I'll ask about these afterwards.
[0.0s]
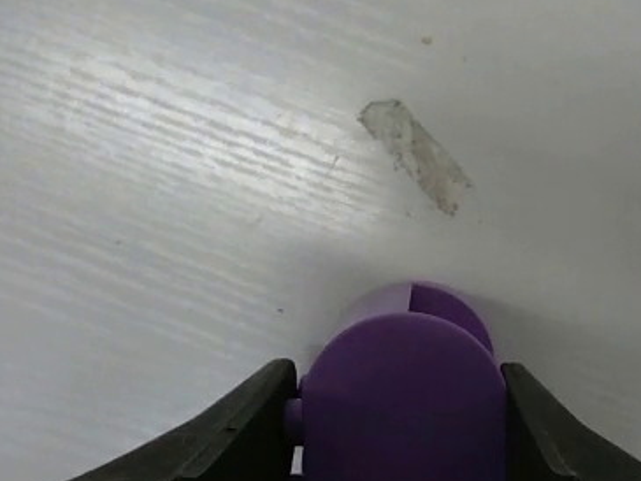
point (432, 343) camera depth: 12.3 cm
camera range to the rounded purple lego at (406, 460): 12.4 cm
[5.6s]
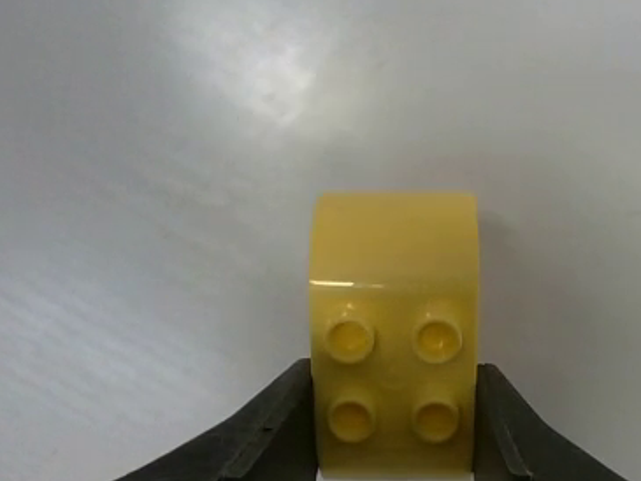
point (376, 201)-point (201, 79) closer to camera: Point (376, 201)
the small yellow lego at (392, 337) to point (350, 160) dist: 5.5 cm
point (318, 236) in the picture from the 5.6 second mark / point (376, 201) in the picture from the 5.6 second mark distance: 1.5 cm
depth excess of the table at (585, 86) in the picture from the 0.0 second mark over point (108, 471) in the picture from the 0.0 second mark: 5.6 cm
